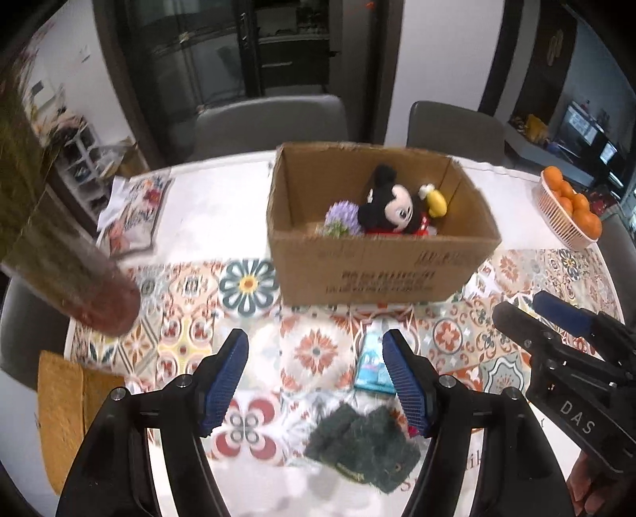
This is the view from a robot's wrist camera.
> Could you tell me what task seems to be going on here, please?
Handheld grippers seem to be being used to tidy or pick up items on the table.
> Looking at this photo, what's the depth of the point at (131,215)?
Approximately 356 millimeters.
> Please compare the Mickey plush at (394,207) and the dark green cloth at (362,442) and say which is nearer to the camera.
Closer: the dark green cloth
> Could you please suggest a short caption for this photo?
Grippers over a dining table
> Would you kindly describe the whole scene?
A table with a patterned, tile-style covering holds an open box with soft toys, a basket of orange fruit, a light blue packet and a dark green cloth. Black grippers with blue pads reach in from the bottom and right, and grey chairs stand around the table. A tall glass vase with greenery is on the left.
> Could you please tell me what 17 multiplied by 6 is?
17 multiplied by 6 is 102.
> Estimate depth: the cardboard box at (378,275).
It's 244 millimeters away.
